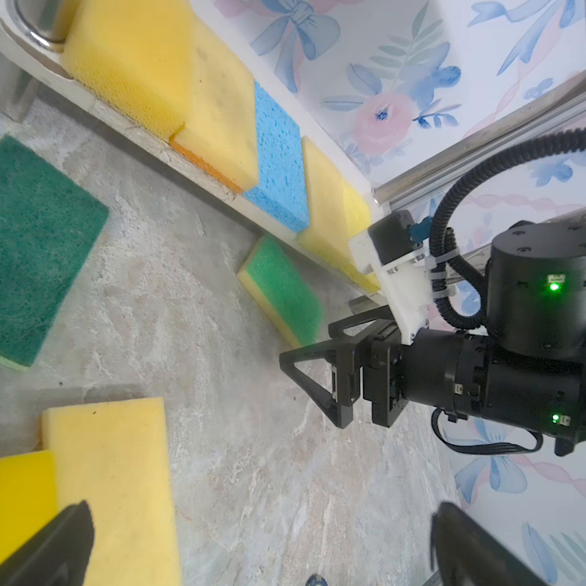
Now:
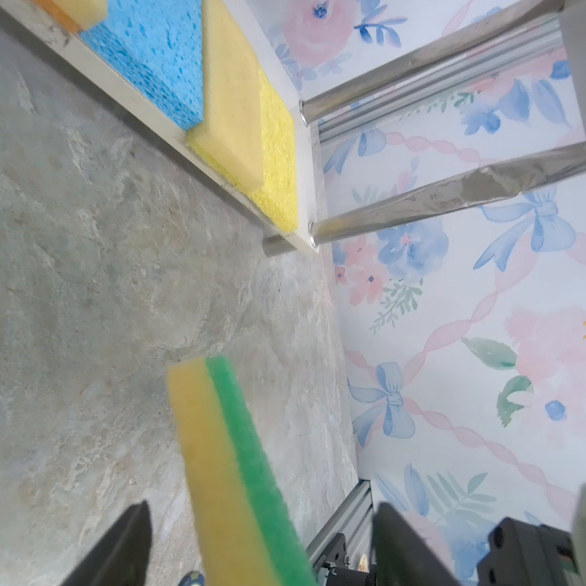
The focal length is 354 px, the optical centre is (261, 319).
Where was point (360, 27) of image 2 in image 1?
[418, 118]
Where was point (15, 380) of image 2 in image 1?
[202, 402]
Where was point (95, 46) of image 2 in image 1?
[249, 197]
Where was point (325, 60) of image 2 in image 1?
[390, 148]
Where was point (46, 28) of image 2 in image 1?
[224, 193]
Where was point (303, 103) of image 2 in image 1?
[374, 189]
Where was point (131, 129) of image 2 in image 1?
[254, 234]
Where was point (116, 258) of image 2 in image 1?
[251, 322]
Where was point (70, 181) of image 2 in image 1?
[224, 274]
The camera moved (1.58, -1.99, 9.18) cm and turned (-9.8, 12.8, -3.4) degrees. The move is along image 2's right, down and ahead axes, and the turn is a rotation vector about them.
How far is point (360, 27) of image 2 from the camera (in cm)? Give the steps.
Same point in image 1: (418, 118)
Lens distortion: small, but non-square pixels can throw off triangulation
Depth by eye ≈ 60.0 cm
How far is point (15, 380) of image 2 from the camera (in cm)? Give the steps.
Same point in image 1: (202, 402)
Lens distortion: small
With the camera's turn undone = (202, 402) rotated by (9.8, -12.8, 3.4) degrees = (115, 337)
Parallax in x = 115 − 15 = 100 px
Pixels from centre = 115 − 261 = -146 px
Depth = (focal length × move right − pixels from centre × move ahead) / parallax = (354 × 1.58 − (-146) × 9.18) / 100 = (559.32 − (-1340.28)) / 100 = 1899.6 / 100 = 19.0 cm
